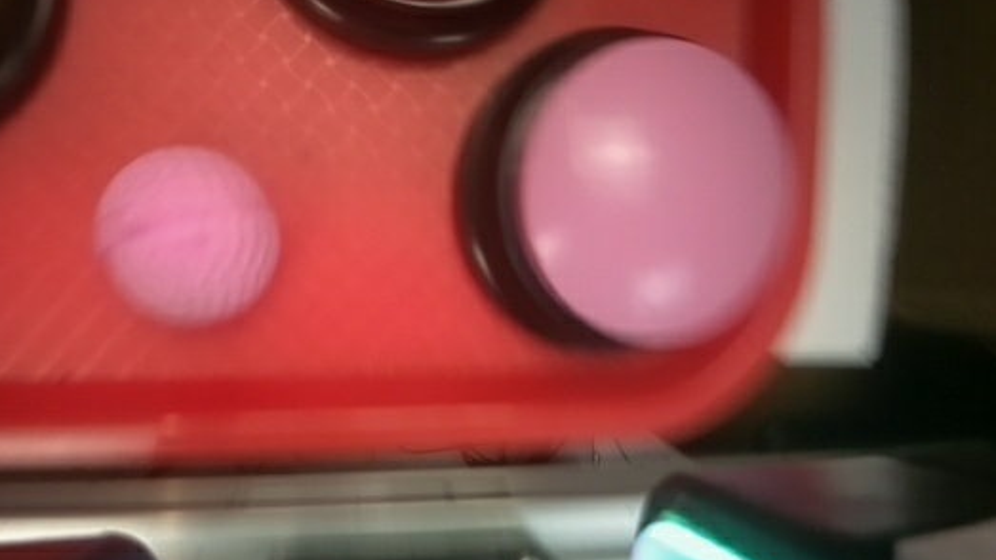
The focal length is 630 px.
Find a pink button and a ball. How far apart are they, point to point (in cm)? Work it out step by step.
Pink button: pixel (656, 200), depth ~ 14.7 cm
Ball: pixel (185, 223), depth ~ 13.0 cm
Gap across the image ~ 10.6 cm
Depth gap = 14.7 - 13.0 = 1.7 cm
Distance = sqrt(gap across the image**2 + depth gap**2) = sqrt(10.6**2 + 1.7**2) = 10.7 cm
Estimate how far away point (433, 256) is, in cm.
17.6
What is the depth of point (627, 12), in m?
0.173
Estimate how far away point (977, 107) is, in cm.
20.1
